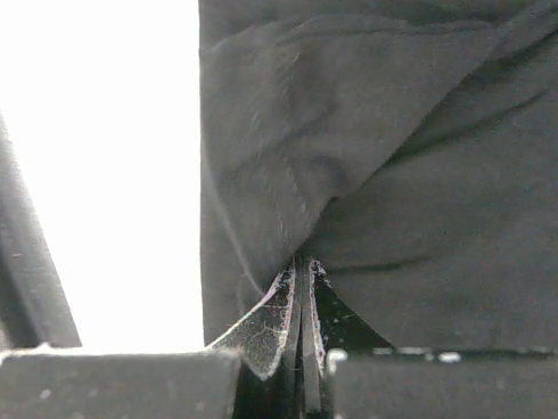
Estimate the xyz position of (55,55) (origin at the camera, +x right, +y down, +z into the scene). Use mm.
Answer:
(-67, -46, 137)

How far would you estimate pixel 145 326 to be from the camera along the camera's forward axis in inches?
7.75

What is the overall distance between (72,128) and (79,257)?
0.06 meters

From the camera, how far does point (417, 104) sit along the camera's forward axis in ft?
0.41

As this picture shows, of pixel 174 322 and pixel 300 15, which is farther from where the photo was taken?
pixel 174 322

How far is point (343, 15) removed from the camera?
0.12 m

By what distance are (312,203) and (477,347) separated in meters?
0.09

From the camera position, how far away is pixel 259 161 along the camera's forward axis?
14.0 cm

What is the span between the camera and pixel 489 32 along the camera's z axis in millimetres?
114

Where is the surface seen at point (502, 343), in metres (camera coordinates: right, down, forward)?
(0.088, 0.053, 0.168)

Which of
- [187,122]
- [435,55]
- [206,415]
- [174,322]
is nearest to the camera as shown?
[206,415]

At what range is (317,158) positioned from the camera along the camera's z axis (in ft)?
0.45

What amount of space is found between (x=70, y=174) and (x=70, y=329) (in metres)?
0.09

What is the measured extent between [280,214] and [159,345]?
0.322ft

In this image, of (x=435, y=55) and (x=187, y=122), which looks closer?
(x=435, y=55)

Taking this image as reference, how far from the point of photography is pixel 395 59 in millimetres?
122

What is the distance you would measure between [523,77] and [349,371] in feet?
0.39

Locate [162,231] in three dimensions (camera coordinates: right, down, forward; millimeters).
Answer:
(-42, 8, 166)

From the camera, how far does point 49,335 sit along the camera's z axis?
0.22 m

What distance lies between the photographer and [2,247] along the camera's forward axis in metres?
0.19

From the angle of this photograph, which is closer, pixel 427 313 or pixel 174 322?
pixel 427 313

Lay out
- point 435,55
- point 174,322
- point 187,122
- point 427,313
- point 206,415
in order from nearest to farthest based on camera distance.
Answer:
point 206,415
point 435,55
point 187,122
point 427,313
point 174,322

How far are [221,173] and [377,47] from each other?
60 mm
